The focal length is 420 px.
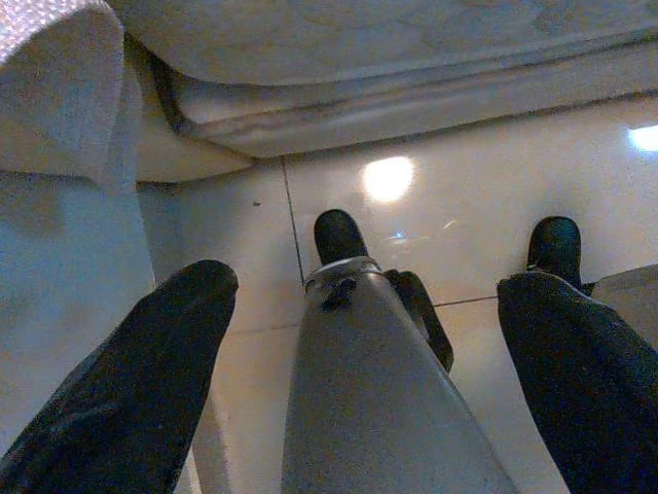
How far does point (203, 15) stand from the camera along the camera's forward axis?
0.603ft

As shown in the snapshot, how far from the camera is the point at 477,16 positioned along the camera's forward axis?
232mm

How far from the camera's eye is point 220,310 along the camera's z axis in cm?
9.6

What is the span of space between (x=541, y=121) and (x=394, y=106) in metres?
0.336

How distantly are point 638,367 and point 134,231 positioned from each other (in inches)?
20.57

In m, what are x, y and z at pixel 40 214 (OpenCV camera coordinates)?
(-0.246, -0.027, 0.351)

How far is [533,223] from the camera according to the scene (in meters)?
0.593

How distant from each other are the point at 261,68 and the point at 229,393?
53.4 centimetres

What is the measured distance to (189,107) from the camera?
31.2cm

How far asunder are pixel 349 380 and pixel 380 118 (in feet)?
0.892

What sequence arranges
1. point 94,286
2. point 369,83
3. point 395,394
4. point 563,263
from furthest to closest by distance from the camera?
point 563,263 > point 94,286 > point 369,83 > point 395,394

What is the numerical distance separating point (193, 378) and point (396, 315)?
0.441 ft

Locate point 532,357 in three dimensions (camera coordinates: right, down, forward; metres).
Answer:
(0.042, 0.024, 0.089)

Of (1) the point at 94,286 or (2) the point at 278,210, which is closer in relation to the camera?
(1) the point at 94,286

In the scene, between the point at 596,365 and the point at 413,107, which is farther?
the point at 413,107

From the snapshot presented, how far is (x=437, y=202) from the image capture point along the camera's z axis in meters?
0.599

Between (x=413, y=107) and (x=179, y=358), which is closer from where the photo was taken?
(x=179, y=358)

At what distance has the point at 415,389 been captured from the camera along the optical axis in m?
0.138

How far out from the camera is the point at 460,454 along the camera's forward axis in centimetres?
11.6

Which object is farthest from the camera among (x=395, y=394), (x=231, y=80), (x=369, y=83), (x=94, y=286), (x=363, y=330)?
(x=94, y=286)

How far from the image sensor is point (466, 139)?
1.935 ft

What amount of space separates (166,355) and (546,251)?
0.600 m

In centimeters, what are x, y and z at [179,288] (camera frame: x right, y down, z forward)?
(-3.1, 0.9, 8.6)
